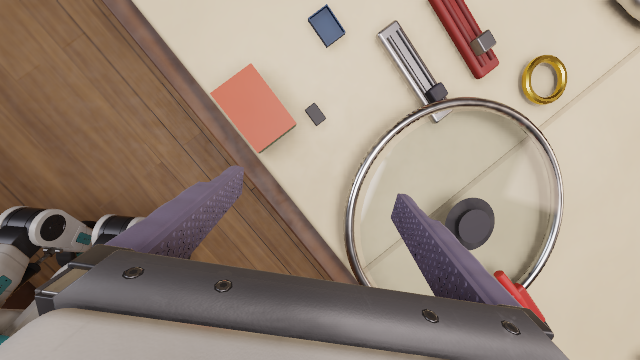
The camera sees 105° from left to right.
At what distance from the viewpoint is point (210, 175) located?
121.8cm

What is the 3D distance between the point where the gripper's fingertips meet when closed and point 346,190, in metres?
0.315

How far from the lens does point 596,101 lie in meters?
0.573

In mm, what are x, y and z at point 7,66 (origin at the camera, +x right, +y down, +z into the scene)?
(-1362, -495, 1071)

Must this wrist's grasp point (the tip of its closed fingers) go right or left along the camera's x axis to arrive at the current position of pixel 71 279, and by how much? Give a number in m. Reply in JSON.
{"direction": "left", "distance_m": 0.073}

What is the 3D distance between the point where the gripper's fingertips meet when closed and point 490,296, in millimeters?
134

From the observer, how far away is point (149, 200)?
3.914ft

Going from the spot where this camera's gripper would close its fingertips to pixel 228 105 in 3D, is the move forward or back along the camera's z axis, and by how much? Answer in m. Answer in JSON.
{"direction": "forward", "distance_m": 0.225}

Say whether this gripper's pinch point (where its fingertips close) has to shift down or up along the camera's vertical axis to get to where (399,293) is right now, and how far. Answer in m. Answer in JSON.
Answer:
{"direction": "down", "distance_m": 0.024}

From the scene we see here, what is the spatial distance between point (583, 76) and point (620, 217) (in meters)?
0.364

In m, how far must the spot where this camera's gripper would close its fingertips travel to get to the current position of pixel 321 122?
0.311

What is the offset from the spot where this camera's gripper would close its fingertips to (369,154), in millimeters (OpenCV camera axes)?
(94, -59, 256)

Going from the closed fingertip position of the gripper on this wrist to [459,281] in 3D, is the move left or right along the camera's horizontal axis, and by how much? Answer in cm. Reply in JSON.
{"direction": "right", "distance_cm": 6.4}

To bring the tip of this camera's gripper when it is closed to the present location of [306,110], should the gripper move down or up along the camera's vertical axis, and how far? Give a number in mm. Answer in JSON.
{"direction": "up", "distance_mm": 148}

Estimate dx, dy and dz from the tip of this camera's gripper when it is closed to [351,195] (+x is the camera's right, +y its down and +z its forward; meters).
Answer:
(0.061, 0.018, 0.262)

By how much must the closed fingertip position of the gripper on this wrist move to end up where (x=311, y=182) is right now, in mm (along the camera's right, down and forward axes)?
(-17, -6, 299)

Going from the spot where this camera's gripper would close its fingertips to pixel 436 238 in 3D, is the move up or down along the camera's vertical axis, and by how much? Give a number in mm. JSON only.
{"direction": "down", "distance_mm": 22}

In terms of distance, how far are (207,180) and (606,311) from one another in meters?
1.461

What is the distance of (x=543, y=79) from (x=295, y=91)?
0.556 m

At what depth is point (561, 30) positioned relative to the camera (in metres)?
0.546
